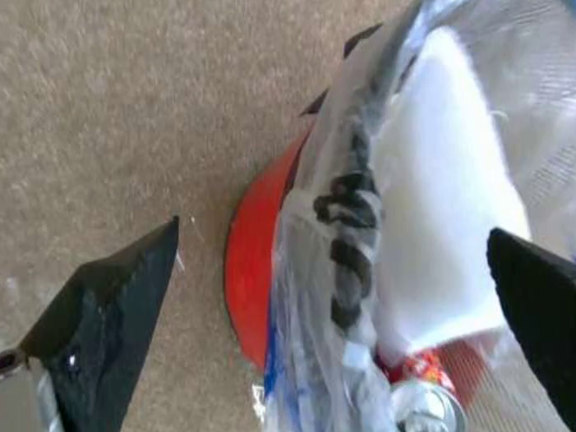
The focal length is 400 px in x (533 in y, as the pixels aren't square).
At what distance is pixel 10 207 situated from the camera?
0.327 meters

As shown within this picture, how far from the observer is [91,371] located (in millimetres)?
89

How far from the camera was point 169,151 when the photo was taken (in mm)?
379

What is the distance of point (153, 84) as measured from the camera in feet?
1.239

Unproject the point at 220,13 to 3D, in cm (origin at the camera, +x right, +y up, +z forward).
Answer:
(-6.7, 15.1, 41.0)

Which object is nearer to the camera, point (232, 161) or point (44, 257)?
point (44, 257)

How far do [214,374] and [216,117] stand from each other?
0.629ft

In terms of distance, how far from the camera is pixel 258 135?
415 millimetres

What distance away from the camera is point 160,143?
376 millimetres

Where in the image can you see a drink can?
[426,423]

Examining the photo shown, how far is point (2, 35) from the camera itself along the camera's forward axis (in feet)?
1.103

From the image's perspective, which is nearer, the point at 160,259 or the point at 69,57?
the point at 160,259

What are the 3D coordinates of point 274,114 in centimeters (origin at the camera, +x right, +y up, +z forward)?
(-1.4, 7.9, 42.5)

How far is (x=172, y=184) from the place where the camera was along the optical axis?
37.8 centimetres

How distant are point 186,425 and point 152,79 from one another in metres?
0.248

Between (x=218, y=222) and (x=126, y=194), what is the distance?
3.33 inches

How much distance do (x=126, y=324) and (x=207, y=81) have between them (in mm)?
319

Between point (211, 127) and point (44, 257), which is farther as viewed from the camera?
point (211, 127)
